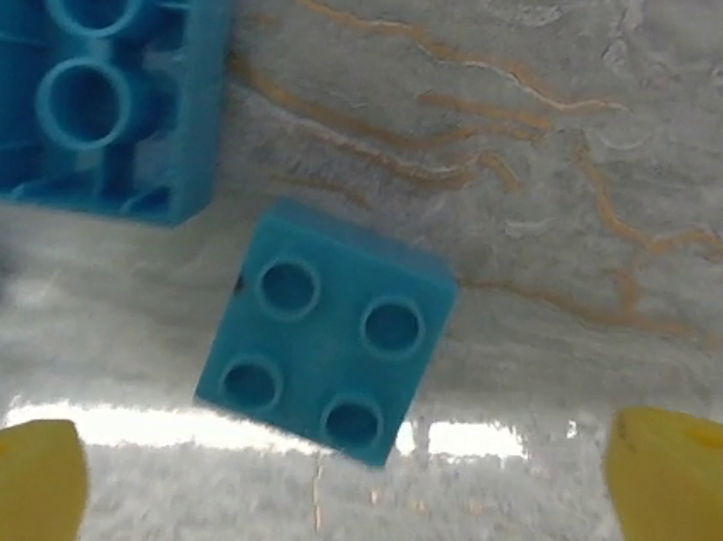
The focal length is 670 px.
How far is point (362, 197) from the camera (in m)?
0.117
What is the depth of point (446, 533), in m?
0.124
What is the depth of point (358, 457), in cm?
10.1
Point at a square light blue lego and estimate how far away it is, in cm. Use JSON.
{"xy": [338, 312], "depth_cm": 9.9}
